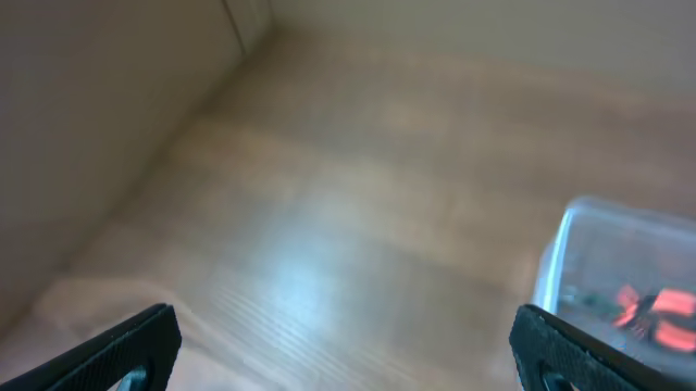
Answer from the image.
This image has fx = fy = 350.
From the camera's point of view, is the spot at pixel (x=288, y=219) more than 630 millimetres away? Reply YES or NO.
NO

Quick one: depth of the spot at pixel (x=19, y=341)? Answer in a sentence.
As far as I can tell, the spot at pixel (x=19, y=341) is 443 millimetres from the camera.

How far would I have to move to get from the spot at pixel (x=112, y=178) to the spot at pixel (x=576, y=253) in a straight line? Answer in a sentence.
The 3D distance between the spot at pixel (x=112, y=178) and the spot at pixel (x=576, y=253) comes to 642 millimetres.

